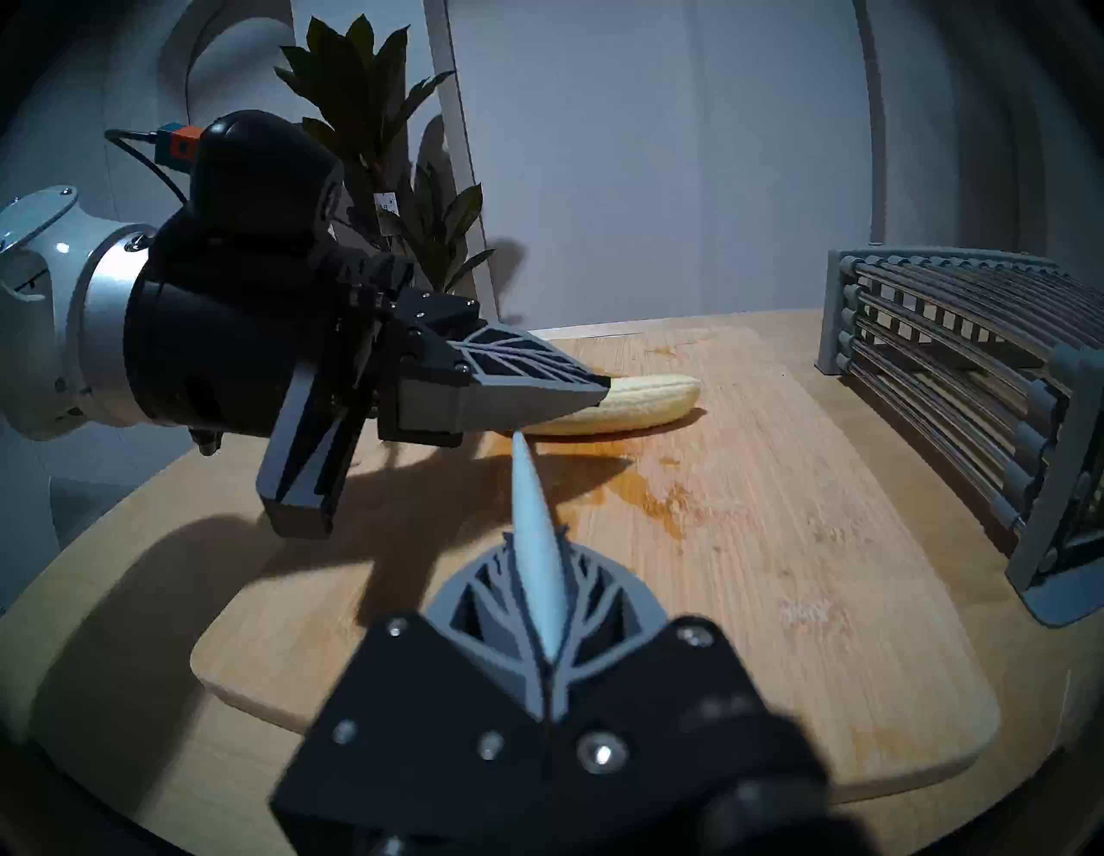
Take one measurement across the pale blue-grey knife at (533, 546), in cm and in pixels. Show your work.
Physical size ≈ 1.1 cm
Endpoints: (514, 550), (558, 543)
Size in the image = √((558 - 514)² + (550 - 543)²) = 45 px
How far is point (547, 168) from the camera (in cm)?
139.9
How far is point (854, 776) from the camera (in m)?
0.073
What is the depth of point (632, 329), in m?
0.462
